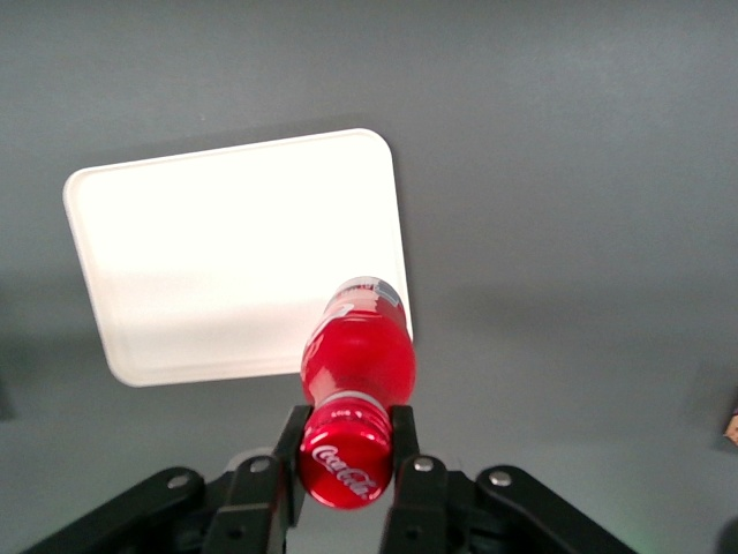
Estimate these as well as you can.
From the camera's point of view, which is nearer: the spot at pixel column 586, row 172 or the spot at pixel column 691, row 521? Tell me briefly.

Pretty sure it's the spot at pixel column 586, row 172.

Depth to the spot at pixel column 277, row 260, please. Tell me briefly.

About 518 millimeters from the camera.

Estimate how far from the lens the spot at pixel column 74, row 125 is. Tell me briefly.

I'd say 501 millimeters.

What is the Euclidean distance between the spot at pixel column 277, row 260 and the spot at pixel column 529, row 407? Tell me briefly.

Close to 352 millimeters.

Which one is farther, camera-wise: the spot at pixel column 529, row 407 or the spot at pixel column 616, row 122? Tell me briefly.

The spot at pixel column 529, row 407 is more distant.

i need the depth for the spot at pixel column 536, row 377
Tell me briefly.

530 millimeters, roughly.

